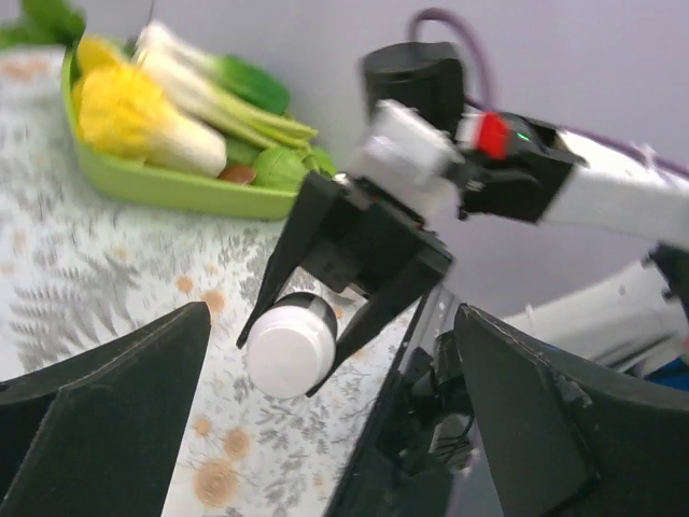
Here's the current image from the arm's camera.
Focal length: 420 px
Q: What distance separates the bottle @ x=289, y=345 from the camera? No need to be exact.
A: about 21 centimeters
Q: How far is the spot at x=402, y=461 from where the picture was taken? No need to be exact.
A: about 51 centimeters
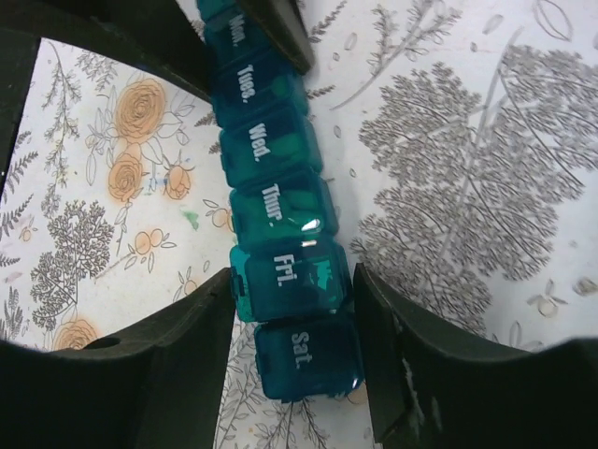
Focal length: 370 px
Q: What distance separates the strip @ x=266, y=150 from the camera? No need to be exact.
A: about 15 centimeters
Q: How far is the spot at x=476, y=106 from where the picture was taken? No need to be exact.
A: about 15 centimeters
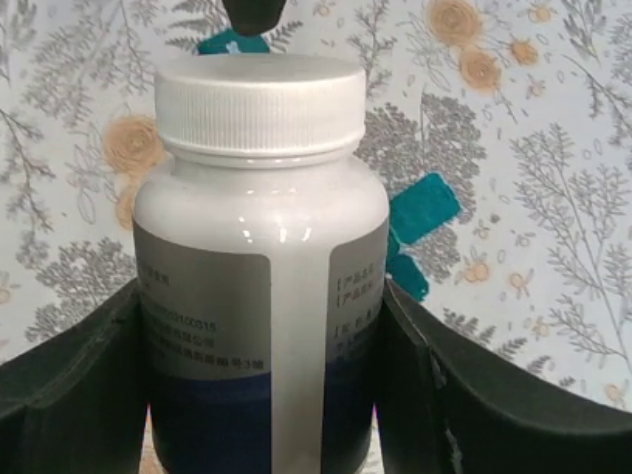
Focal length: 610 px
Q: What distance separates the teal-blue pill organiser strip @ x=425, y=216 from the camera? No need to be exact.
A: about 35 centimeters
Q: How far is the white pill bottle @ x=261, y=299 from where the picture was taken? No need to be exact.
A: about 10 centimeters
